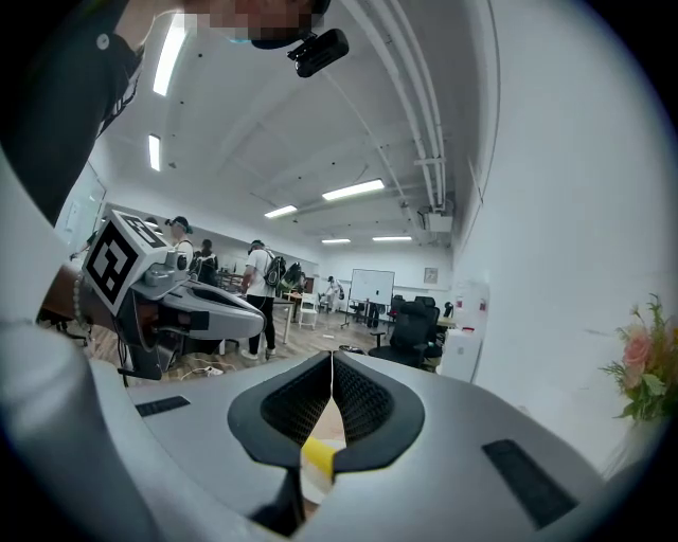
| pixel column 224, row 234 distance to camera (m) | 4.34 |
| proximity winner pixel column 306, row 325 vs pixel column 220, row 247 | pixel column 306, row 325 |
| distance camera to pixel column 206, row 329 (m) | 0.12 |
